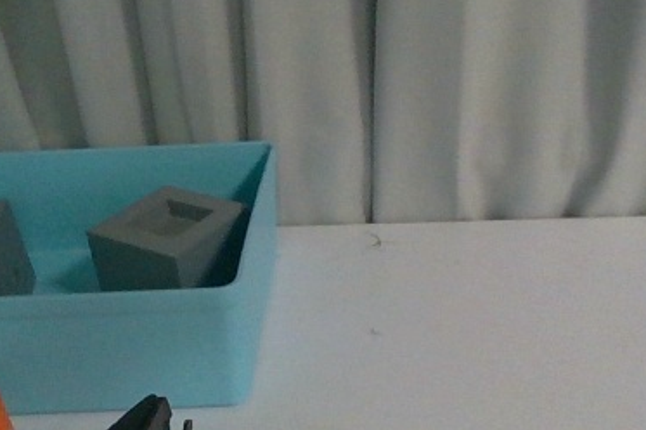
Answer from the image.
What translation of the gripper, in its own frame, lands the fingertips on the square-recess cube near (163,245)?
left 0.157 m, down 0.180 m, forward 0.355 m

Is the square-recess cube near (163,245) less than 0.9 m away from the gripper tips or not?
yes

